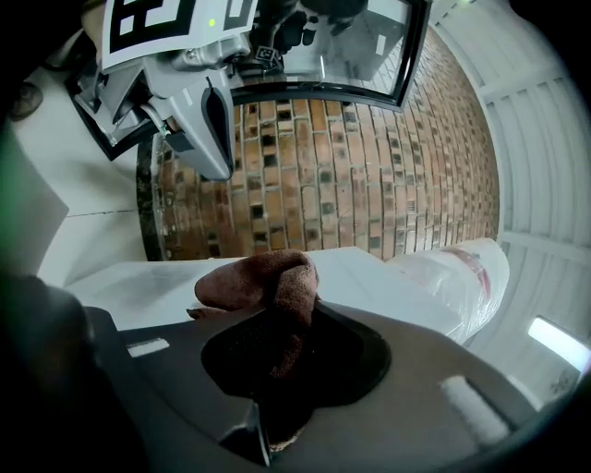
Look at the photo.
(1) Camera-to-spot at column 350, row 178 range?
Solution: 45.4 centimeters
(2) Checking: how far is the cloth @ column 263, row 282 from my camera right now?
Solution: 11.4 centimeters
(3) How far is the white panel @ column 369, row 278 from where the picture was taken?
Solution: 18.5 centimeters
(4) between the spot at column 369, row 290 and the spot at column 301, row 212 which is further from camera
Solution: The spot at column 301, row 212
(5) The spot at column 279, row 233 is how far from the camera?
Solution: 47.8 centimeters
